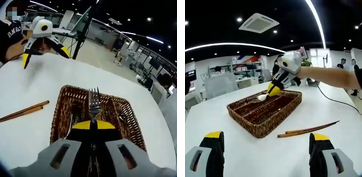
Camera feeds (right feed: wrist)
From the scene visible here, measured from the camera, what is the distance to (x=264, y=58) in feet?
17.72

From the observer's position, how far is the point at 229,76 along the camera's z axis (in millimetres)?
935

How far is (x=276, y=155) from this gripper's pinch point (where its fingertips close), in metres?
0.09

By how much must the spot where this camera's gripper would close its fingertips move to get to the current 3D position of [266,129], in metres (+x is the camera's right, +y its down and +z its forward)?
(-0.006, 0.059, 0.081)

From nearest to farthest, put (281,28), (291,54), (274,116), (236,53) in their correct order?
(274,116), (291,54), (281,28), (236,53)

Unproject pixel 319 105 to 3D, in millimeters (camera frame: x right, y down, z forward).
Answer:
(246, 83, 352)

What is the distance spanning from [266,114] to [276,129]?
0.10 m

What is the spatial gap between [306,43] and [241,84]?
407.1 cm

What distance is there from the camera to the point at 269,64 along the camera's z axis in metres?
5.57

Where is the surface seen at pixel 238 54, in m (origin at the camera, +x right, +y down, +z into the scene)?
(-2.246, -2.316, 4.376)

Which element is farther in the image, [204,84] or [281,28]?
[281,28]

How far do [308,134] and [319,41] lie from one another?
4.90 metres

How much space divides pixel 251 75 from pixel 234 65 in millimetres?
1186

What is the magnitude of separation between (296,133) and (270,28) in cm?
335.5

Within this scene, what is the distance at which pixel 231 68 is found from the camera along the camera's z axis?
12.414ft

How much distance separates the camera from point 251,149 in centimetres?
14.5

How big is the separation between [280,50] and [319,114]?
17.600ft

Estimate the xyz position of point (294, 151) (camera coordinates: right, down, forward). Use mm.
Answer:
(53, 144, 133)

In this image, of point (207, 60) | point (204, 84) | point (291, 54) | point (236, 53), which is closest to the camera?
point (291, 54)

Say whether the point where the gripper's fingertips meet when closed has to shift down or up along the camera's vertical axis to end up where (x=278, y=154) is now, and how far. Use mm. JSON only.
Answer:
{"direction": "down", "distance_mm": 89}

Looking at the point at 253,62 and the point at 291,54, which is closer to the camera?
the point at 291,54

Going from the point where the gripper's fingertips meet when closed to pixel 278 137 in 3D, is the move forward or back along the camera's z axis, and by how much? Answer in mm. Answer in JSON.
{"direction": "forward", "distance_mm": 72}

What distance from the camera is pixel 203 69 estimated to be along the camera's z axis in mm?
2842

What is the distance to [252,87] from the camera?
1000 mm

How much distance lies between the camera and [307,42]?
3.58m

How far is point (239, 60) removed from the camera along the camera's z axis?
14.944 feet

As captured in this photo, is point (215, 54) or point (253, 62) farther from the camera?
point (253, 62)
